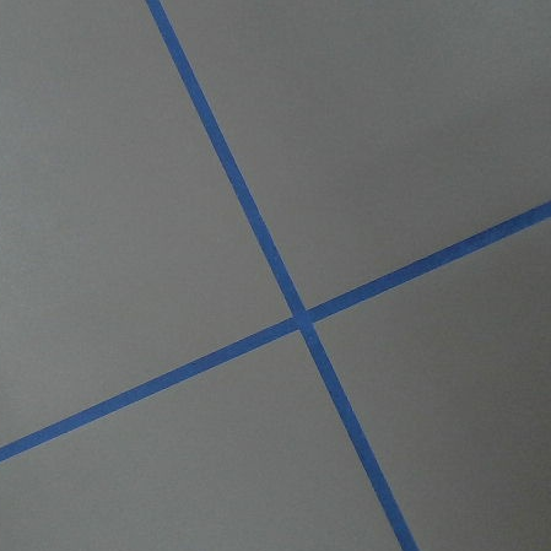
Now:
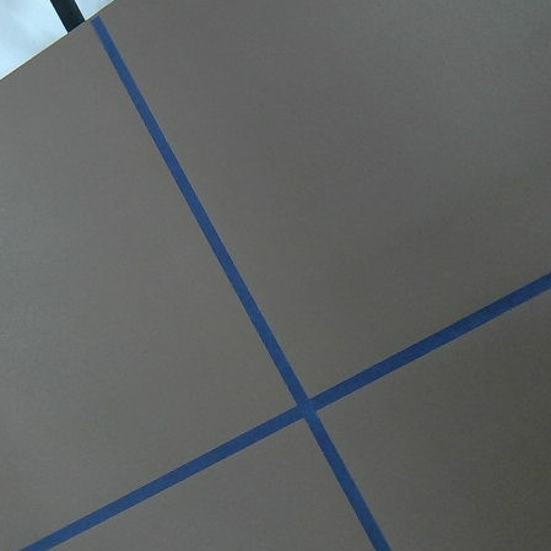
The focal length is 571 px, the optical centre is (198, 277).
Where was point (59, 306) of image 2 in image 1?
[42, 199]
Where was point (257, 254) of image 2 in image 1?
[262, 155]
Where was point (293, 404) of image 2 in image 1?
[289, 315]
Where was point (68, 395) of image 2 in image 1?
[49, 295]
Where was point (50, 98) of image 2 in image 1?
out of view
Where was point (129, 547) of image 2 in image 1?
[107, 453]
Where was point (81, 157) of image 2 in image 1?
[73, 36]
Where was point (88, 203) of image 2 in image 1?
[79, 88]
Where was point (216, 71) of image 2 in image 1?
out of view
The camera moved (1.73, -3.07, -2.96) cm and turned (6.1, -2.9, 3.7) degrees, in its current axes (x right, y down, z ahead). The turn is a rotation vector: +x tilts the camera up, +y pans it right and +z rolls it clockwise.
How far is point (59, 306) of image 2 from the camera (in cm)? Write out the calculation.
Match in image 1: (42, 199)
Lens distortion: small
Corrected for the turn = (42, 199) rotated by (-6.1, 2.9, -3.7) degrees = (71, 270)
Disparity in y = 270 - 306 = -36 px
Pixels from centre = 270 - 277 = -7 px
Depth = (focal length × move down - pixels from centre × move ahead) / disparity = (571 × (-3.07) - (-7) × (-2.96)) / (-36) = (-1752.97 - 20.72) / (-36) = -1773.69 / (-36) = 49.3 cm
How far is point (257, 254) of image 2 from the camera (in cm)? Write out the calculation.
Match in image 1: (262, 155)
Lens distortion: small
Corrected for the turn = (262, 155) rotated by (-6.1, 2.9, -3.7) degrees = (284, 212)
Disparity in y = 212 - 254 = -42 px
Pixels from centre = 212 - 277 = -65 px
Depth = (focal length × move down - pixels from centre × move ahead) / disparity = (571 × (-3.07) - (-65) × (-2.96)) / (-42) = (-1752.97 - 192.4) / (-42) = -1945.37 / (-42) = 46.3 cm
